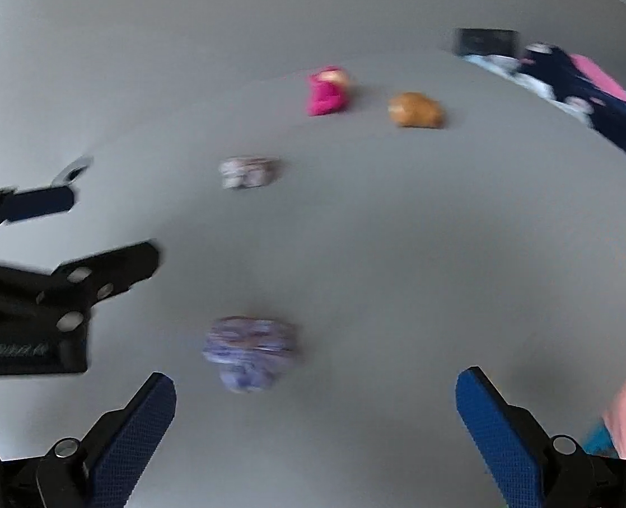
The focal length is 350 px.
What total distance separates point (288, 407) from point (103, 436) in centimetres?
10.1

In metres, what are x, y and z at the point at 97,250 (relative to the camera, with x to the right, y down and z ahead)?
(-0.178, -0.005, 0.246)

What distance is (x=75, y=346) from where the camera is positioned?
0.302 ft

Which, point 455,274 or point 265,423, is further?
point 455,274

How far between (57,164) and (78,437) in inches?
15.30

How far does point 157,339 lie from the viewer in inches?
7.32

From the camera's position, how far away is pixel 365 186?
0.254 m

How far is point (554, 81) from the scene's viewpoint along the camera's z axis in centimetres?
46.2

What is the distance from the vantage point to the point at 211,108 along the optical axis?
1.295 ft

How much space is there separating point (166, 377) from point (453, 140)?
295 mm

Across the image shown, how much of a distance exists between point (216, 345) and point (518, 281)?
0.177m

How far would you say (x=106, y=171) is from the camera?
1.102ft

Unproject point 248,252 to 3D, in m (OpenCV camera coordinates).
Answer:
(-0.042, -0.001, 0.222)

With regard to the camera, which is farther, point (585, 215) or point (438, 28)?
point (438, 28)

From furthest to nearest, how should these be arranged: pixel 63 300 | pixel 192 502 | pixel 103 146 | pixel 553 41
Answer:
pixel 553 41, pixel 103 146, pixel 192 502, pixel 63 300

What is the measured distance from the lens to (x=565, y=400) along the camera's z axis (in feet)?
0.432

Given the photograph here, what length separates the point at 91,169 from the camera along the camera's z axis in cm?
34.9

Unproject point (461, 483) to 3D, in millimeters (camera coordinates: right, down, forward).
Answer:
(67, 102, 118)

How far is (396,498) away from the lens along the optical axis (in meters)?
0.119

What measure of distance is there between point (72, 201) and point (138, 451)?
0.611 ft

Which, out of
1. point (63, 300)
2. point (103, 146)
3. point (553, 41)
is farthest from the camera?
point (553, 41)

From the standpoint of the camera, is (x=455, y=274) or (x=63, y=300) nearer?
(x=63, y=300)

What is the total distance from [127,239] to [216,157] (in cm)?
11.4
